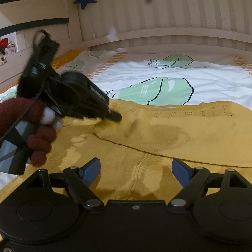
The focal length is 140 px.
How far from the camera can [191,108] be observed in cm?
28.2

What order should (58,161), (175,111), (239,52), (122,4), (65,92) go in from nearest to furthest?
1. (65,92)
2. (58,161)
3. (175,111)
4. (239,52)
5. (122,4)

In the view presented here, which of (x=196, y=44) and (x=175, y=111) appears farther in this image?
(x=196, y=44)

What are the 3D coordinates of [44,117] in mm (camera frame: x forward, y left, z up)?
(150, 95, 10)

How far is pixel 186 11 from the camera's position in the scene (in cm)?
75.3

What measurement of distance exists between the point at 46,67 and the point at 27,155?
105 millimetres

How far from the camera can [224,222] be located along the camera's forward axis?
0.116 feet

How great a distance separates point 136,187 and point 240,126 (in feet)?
0.640

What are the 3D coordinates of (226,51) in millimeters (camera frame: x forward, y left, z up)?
(751, -716, 551)

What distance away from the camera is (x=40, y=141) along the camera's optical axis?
14.7cm

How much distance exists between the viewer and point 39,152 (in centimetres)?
14.5

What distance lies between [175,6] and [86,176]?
1.221 m

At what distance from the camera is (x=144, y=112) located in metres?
0.301

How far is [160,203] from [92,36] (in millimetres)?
1474

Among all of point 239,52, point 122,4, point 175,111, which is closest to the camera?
point 175,111

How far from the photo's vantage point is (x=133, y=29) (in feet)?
3.322

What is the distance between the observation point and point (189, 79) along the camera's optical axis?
41.5cm

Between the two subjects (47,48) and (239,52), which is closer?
(47,48)

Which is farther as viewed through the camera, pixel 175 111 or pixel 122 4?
pixel 122 4

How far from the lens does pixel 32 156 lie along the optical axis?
0.461ft

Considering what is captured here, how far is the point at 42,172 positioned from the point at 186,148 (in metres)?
0.172

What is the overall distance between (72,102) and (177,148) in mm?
150

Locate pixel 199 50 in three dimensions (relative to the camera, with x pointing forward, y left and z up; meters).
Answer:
(0.852, -0.524, 0.557)
